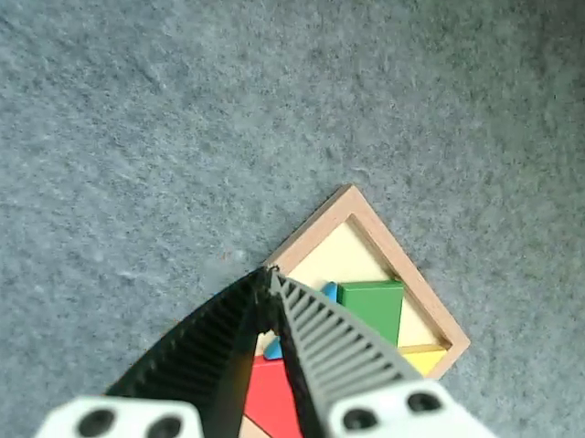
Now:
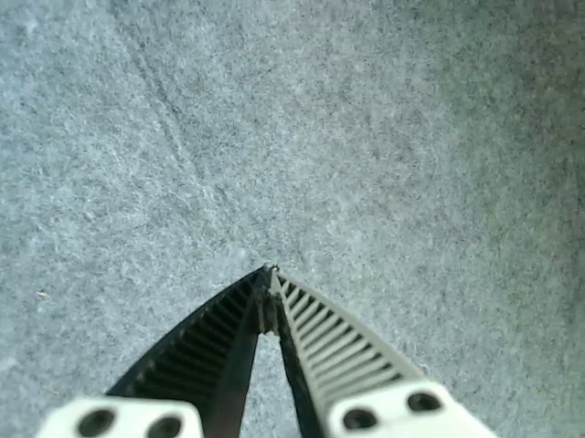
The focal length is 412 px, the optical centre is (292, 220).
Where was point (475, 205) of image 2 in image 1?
out of view
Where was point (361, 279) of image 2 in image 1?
[241, 86]
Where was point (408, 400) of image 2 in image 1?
on the gripper
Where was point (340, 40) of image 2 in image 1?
out of view
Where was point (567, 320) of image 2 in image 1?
[538, 73]
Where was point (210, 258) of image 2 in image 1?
[30, 108]
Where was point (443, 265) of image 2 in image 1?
[346, 42]
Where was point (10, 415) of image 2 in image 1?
out of view
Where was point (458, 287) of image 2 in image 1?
[376, 66]
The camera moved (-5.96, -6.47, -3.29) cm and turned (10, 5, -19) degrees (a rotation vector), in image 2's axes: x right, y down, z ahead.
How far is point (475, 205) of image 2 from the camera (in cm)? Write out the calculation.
In image 1: out of view, so can't triangulate
Depth ≈ 24.4 cm
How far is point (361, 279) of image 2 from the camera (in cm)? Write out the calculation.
In image 1: (241, 86)
Lens distortion: small
Corrected for the turn = (241, 86) rotated by (-10, -5, 19) degrees = (241, 145)
Shift in y = 145 - 279 = -134 px
Pixels from centre = 145 - 220 = -75 px
Depth = (focal length * move down - pixels from centre * move ahead) / shift = (412 * (-6.47) - (-75) * (-3.29)) / (-134) = (-2665.64 - 246.75) / (-134) = -2912.39 / (-134) = 21.7 cm
